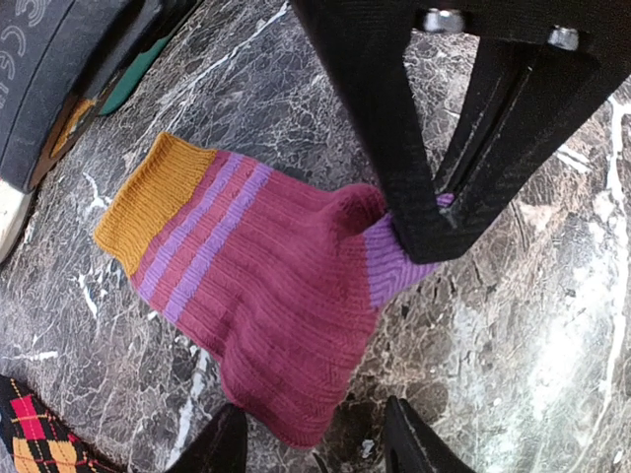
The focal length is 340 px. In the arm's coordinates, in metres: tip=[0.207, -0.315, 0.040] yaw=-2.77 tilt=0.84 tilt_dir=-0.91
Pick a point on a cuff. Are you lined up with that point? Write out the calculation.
Cuff: at (153, 202)
Spot straight below the gripper: (314, 414)
Gap right in the image ≈ -0.096 m
Gap up in the image ≈ 0.098 m
Image right, in the arm's axes = (cos(yaw), sin(yaw)) = (cos(-2.77), sin(-2.77)) = (-0.932, -0.363)
Image up, in the arm's axes = (-sin(yaw), cos(yaw)) = (0.363, -0.932)
Move = gap right × image right + gap up × image up = -0.096 × (-0.932, -0.363) + 0.098 × (0.363, -0.932) = (0.125, -0.056) m
Target = tip + move = (0.207, -0.315) + (0.125, -0.056) = (0.332, -0.371) m
Length of the move = √(0.125² + (-0.056)²) = 0.137 m
Lined up (within 0.02 m)? 0.137 ≥ 0.02, so no
